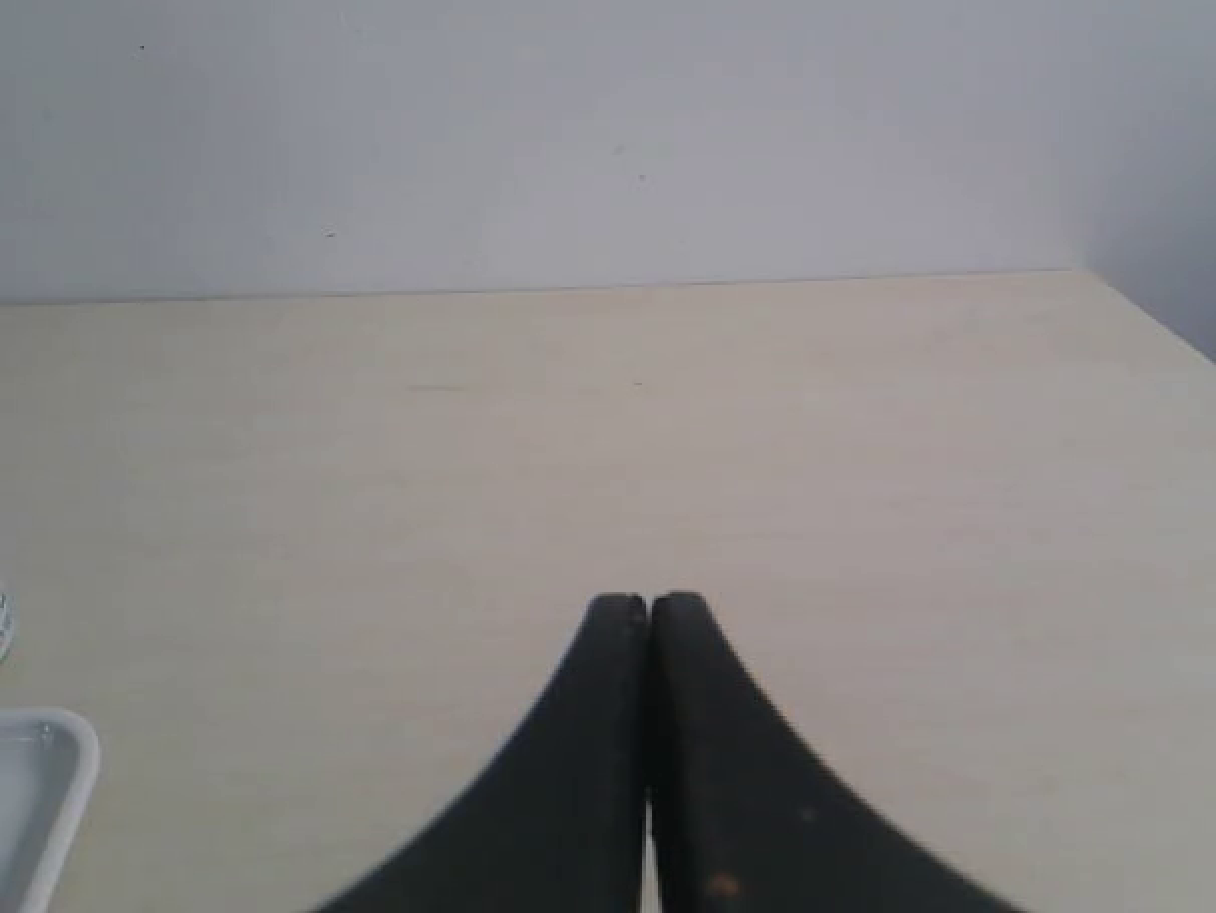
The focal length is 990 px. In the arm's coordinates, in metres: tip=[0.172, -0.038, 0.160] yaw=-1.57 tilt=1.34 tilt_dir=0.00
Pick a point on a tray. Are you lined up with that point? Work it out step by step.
Tray: pixel (45, 803)
Going straight down, the gripper lands: below the picture
Gap right in the picture ~ -0.188 m
Gap up in the picture ~ 0.112 m
Picture right, in the arm's axes = (cos(yaw), sin(yaw)) = (cos(-1.57), sin(-1.57)) = (0.001, -1.000)
Picture up, in the arm's axes = (-sin(yaw), cos(yaw)) = (1.000, 0.001)
Move = gap right * picture right + gap up * picture up = -0.188 * (0.001, -1.000) + 0.112 * (1.000, 0.001) = (0.112, 0.188) m
New position = tip + move = (0.172, -0.038) + (0.112, 0.188) = (0.284, 0.150) m
Length of the move = sqrt(0.112**2 + 0.188**2) = 0.219 m
Lined up (within 0.02 m)? 0.219 >= 0.02, so no
